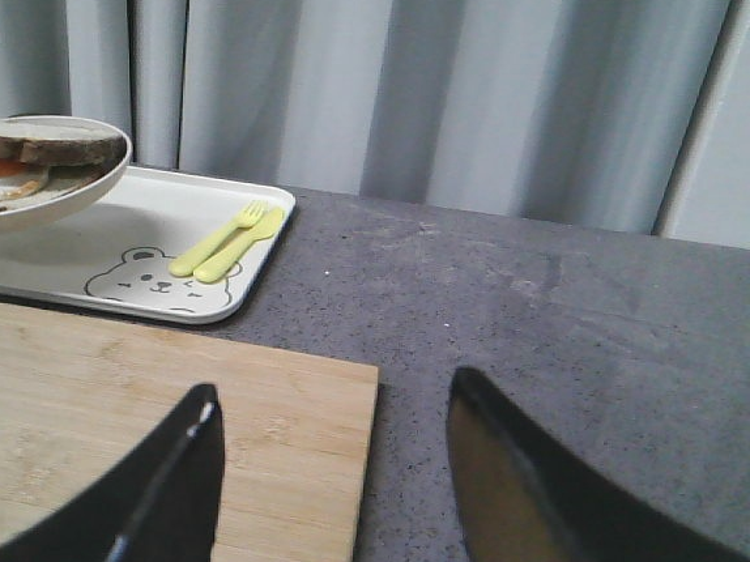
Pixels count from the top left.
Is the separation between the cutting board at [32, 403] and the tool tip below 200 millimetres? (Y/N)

N

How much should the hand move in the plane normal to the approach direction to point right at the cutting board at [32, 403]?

left: 172 millimetres, down: 140 millimetres

